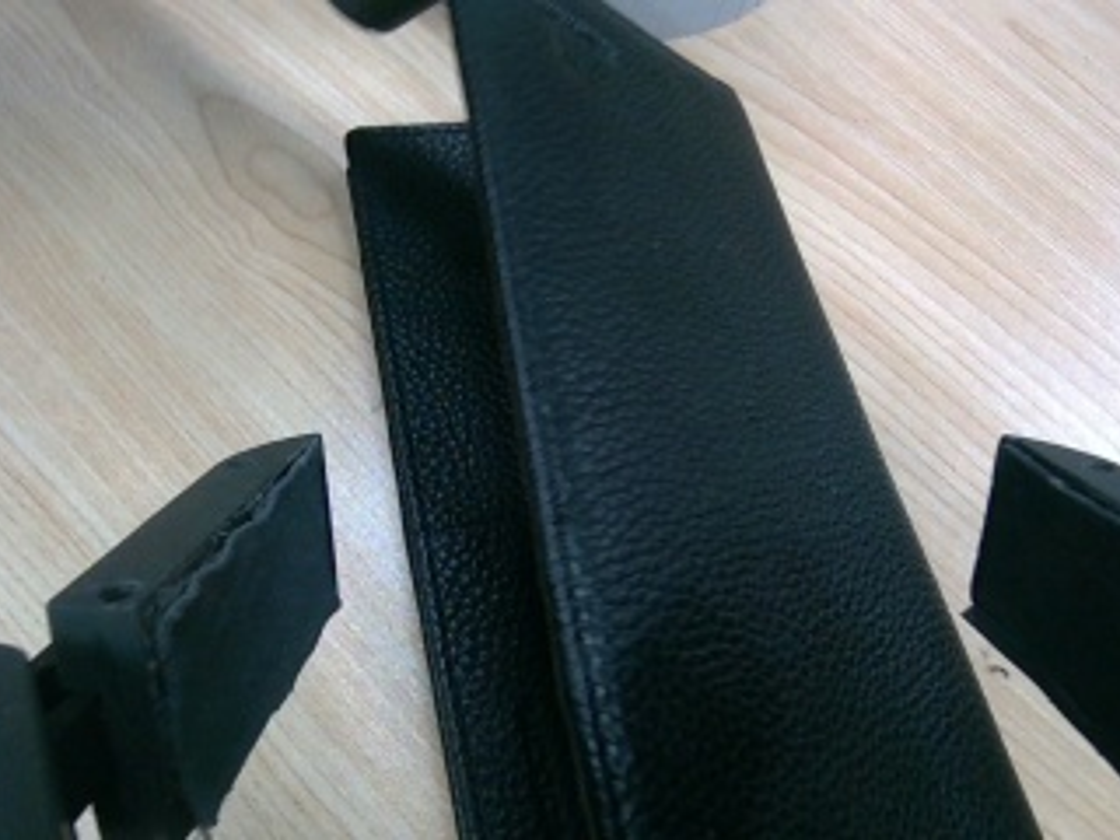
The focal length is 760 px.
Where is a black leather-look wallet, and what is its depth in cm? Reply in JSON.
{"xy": [705, 680], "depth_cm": 10.3}
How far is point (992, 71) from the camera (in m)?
0.24
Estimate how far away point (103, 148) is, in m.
0.17
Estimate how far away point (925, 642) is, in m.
0.11
